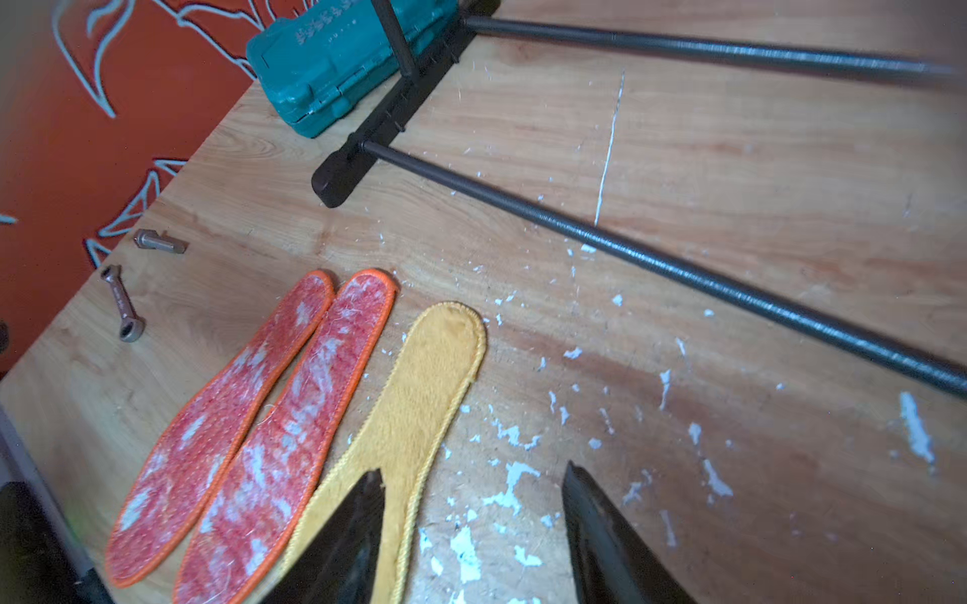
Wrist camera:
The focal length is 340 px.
[request] With x increasing rightward, is the step dx from the image centre to the insole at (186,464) positive?
[A] yes
[B] no
[reply] B
[request] From the camera's perspective, if the gripper moves sideways to knock the insole aside, is the gripper side farthest from the insole its right or left?
[A] left
[B] right
[reply] B
